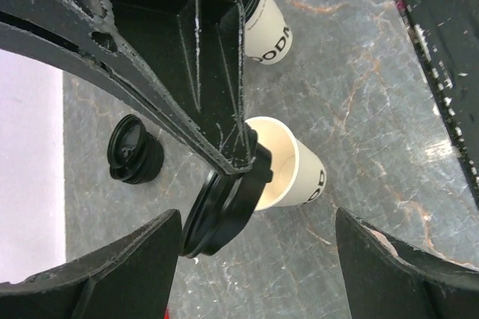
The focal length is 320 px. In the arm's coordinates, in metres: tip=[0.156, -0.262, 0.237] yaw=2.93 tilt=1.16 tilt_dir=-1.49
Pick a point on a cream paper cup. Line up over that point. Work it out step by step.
Cream paper cup: at (296, 186)
Spot straight below the gripper: (377, 226)
Offset right in the image: about -0.045 m
Offset up in the image: about 0.035 m
Image right, in the arm's axes = (cos(yaw), sin(yaw)) = (cos(2.93), sin(2.93)) = (-0.978, 0.210)
Image up, in the arm's axes = (-sin(yaw), cos(yaw)) = (-0.210, -0.978)
Move = offset right * image right + offset up * image up = -0.045 * (-0.978, 0.210) + 0.035 * (-0.210, -0.978) = (0.037, -0.044) m
Target = tip + move = (0.156, -0.262) + (0.037, -0.044) = (0.193, -0.306) m
Length of the move = sqrt(0.037^2 + (-0.044)^2) = 0.057 m
Already lined up (within 0.02 m)? 0.057 >= 0.02, so no
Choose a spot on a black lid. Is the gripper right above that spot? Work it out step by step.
Black lid: at (229, 196)
Spot straight below the gripper: (377, 226)
Offset right in the image: about -0.015 m
Offset up in the image: about 0.010 m
Image right, in the arm's axes = (cos(yaw), sin(yaw)) = (cos(2.93), sin(2.93)) = (-0.978, 0.210)
Image up, in the arm's axes = (-sin(yaw), cos(yaw)) = (-0.210, -0.978)
Move = offset right * image right + offset up * image up = -0.015 * (-0.978, 0.210) + 0.010 * (-0.210, -0.978) = (0.013, -0.013) m
Target = tip + move = (0.156, -0.262) + (0.013, -0.013) = (0.169, -0.275) m
Length of the move = sqrt(0.013^2 + (-0.013)^2) = 0.018 m
Lined up (within 0.02 m)? 0.018 < 0.02, so yes
